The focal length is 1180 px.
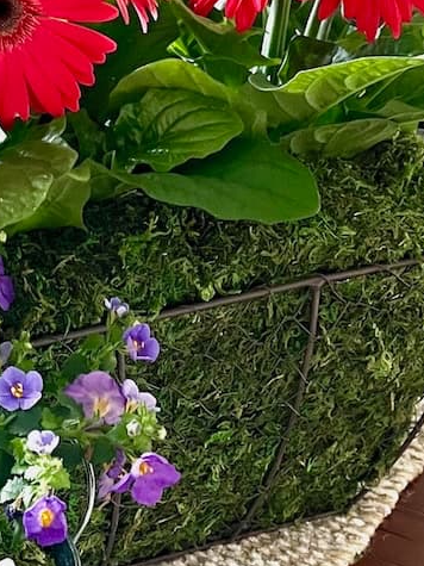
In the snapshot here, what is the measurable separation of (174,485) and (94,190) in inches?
6.5

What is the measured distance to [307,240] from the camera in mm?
596

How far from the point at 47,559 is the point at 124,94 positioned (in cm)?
22

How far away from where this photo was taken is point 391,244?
625 mm

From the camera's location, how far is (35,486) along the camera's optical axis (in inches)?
16.4

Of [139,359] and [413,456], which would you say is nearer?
[139,359]

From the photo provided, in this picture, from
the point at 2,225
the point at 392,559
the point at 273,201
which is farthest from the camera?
the point at 392,559

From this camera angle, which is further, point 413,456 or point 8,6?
point 413,456

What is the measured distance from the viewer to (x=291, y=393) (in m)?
0.63

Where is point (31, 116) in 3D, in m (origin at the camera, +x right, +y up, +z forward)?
(-0.08, 0.08, 0.53)

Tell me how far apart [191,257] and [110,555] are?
17 centimetres

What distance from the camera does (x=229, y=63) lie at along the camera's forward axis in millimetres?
590

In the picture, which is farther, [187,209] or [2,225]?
[187,209]

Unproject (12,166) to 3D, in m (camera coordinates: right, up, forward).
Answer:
(-0.08, 0.05, 0.49)

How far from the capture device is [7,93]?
47 cm

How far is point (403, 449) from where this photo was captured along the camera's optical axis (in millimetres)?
719

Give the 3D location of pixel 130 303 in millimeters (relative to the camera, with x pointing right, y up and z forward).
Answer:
(-38, -9, 549)

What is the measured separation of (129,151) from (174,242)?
0.05m

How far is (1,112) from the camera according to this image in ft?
1.54

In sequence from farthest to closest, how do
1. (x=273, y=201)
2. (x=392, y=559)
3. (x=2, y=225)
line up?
1. (x=392, y=559)
2. (x=273, y=201)
3. (x=2, y=225)

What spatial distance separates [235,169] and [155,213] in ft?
0.14

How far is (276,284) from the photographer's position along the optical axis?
0.59 m
